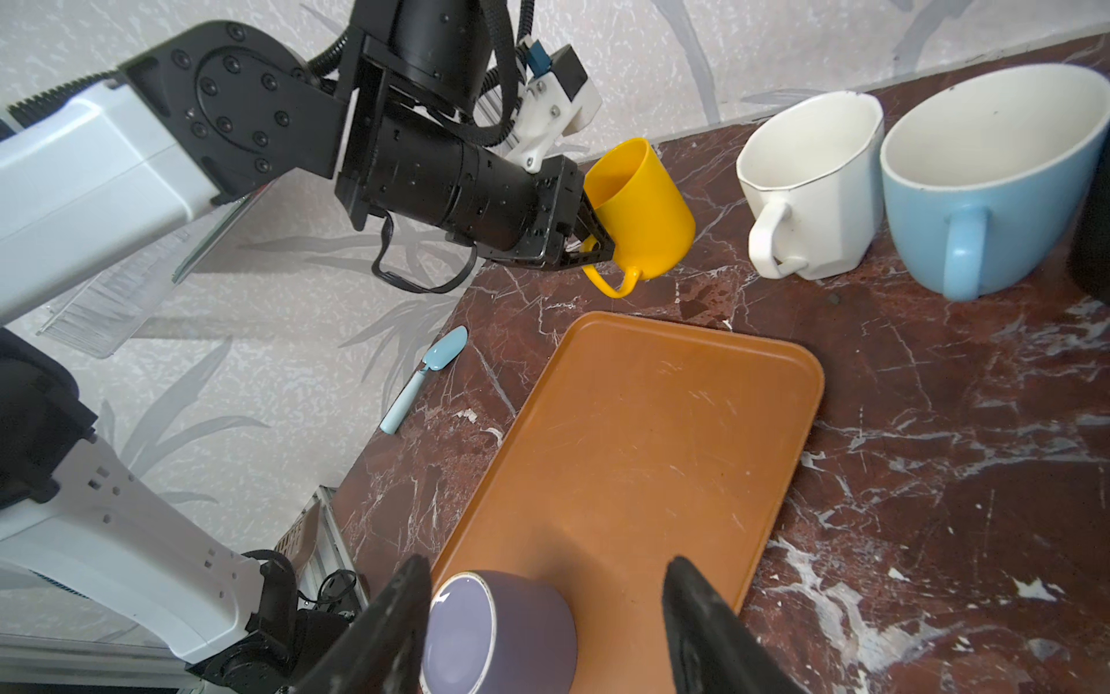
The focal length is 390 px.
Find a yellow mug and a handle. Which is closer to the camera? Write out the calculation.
Yellow mug: pixel (645, 215), depth ≈ 33.1 cm
Handle: pixel (969, 220), depth ≈ 19.9 cm
Compare the depths: 19.9 < 33.1
Closer to the camera: handle
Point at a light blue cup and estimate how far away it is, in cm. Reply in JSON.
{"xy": [988, 157], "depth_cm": 24.0}
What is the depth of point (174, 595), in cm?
29.6
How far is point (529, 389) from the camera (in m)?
0.49
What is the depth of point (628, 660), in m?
0.27
